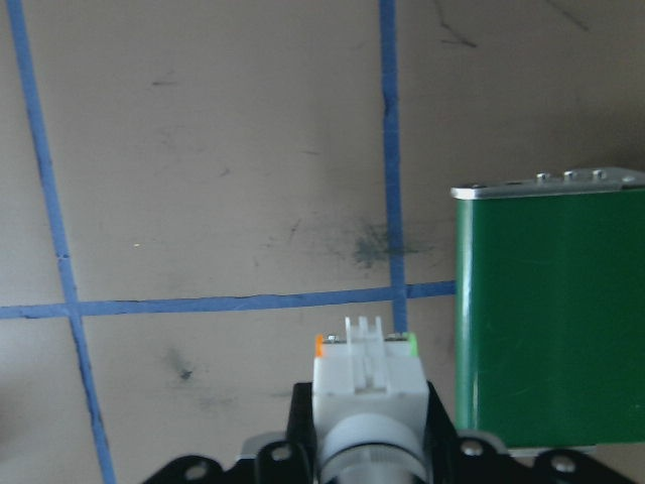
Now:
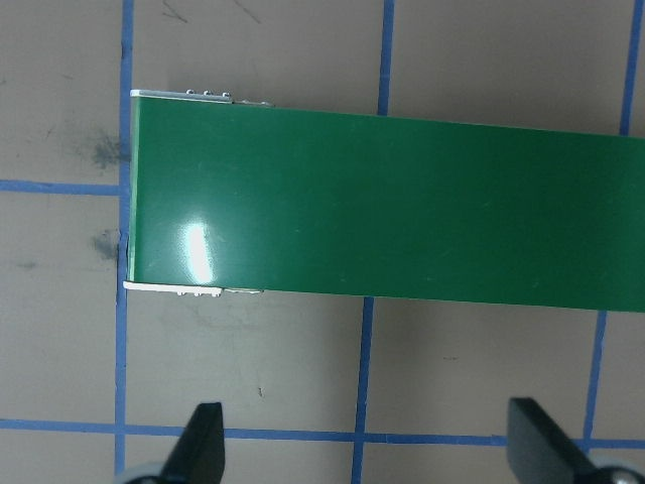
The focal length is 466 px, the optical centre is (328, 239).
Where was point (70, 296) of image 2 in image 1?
hidden
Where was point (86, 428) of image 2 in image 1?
out of view
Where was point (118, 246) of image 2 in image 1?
hidden
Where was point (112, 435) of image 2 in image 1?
out of view
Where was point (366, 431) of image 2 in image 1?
out of view
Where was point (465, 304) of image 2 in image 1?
out of view
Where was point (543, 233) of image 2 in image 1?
out of view
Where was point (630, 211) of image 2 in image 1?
out of view
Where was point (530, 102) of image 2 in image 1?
out of view
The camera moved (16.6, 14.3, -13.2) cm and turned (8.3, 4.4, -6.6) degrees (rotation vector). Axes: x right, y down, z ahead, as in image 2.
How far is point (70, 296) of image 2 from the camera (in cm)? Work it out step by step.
Match in image 1: hidden, so can't triangulate
Estimated depth ≈ 45.0 cm
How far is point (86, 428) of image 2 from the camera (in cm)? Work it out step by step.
Match in image 1: out of view, so can't triangulate
Estimated depth ≈ 46.2 cm
